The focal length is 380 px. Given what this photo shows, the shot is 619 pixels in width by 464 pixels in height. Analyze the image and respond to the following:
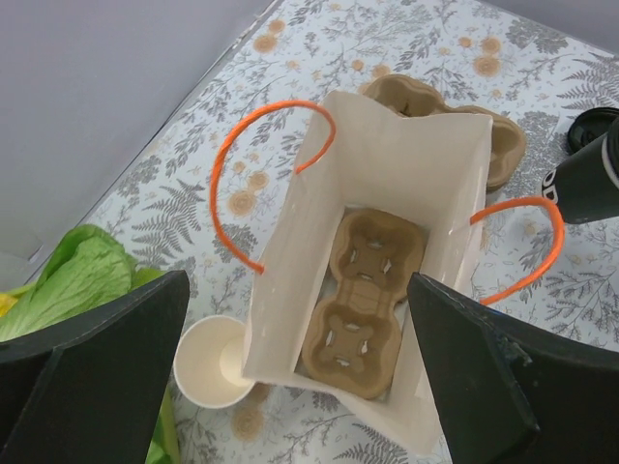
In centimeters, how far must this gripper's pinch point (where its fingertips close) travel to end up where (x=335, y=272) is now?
30.2

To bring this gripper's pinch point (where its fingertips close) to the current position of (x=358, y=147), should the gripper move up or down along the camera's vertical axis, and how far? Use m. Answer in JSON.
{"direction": "up", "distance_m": 0.094}

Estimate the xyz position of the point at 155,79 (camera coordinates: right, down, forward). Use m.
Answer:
(-0.220, -0.234, 0.565)

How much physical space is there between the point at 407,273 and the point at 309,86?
0.336 m

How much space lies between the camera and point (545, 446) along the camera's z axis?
0.070m

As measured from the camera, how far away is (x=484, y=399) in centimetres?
8.9

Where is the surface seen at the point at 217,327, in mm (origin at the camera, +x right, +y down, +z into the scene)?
(-92, 100, 411)

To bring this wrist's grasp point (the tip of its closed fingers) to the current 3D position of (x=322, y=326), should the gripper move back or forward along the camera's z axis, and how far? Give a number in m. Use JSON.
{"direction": "forward", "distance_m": 0.288}

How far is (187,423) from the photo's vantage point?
1.509ft

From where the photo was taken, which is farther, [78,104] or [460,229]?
[78,104]

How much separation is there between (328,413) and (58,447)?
16.45 inches

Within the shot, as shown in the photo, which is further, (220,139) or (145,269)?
(220,139)

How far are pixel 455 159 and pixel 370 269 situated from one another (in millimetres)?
223

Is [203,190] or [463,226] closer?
[463,226]

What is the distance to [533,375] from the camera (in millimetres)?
70

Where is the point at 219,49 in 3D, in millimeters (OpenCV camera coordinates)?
(-141, -315, 640)

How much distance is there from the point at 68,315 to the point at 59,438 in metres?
0.359

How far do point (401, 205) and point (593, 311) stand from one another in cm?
27.4

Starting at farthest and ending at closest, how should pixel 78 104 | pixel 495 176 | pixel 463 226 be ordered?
pixel 78 104, pixel 495 176, pixel 463 226

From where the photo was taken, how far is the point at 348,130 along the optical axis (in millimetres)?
307

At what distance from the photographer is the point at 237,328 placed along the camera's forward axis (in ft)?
1.382

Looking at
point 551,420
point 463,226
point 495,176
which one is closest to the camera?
point 551,420

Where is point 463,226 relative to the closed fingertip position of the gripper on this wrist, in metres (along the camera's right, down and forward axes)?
(0.106, -0.024, 0.095)

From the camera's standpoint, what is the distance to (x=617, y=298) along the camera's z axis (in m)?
0.454

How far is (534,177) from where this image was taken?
514 millimetres

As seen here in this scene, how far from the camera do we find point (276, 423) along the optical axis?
0.449 metres

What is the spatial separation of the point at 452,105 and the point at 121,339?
0.581 meters
